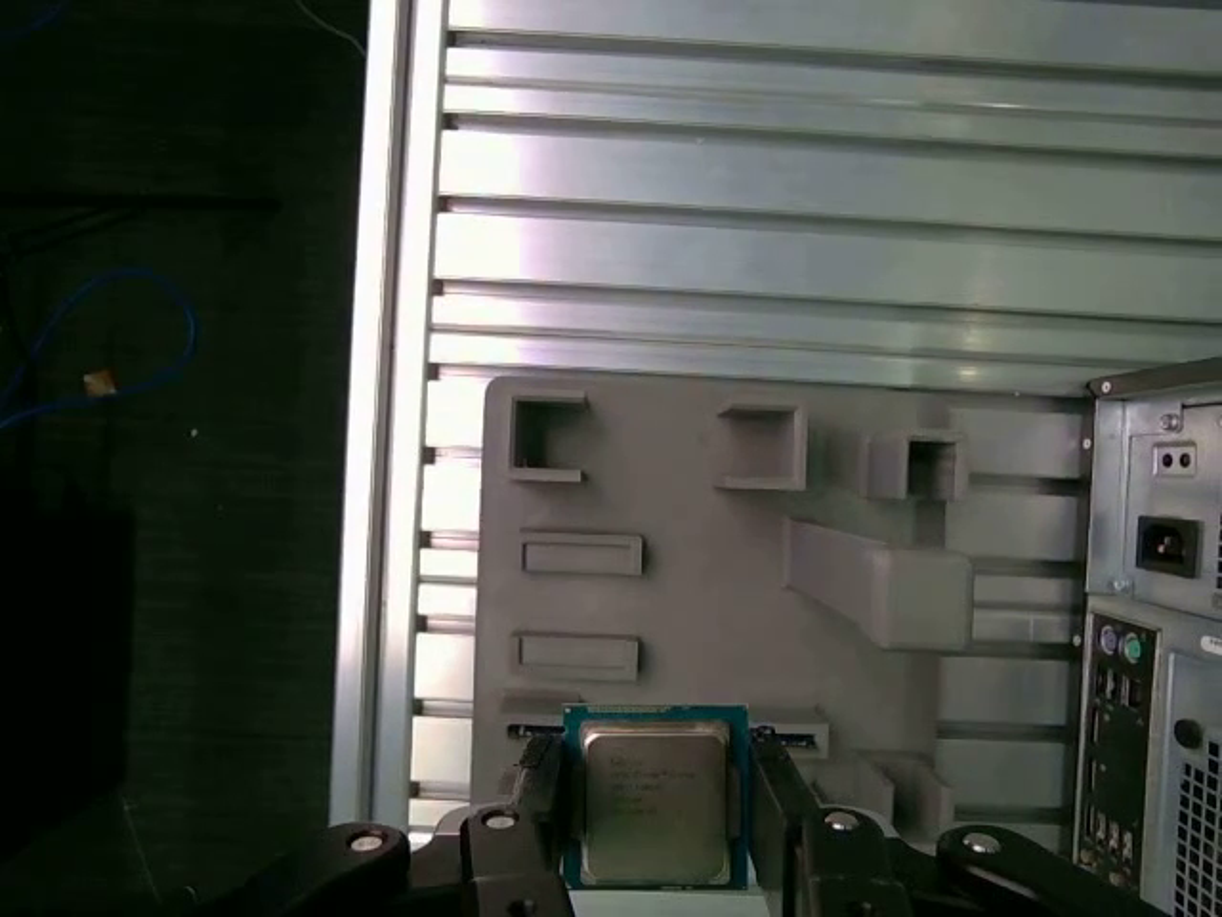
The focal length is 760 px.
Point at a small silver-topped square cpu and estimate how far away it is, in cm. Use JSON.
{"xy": [655, 830], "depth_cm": 14.4}
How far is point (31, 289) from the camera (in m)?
1.183
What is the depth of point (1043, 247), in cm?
36.1
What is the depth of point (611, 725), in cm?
14.7
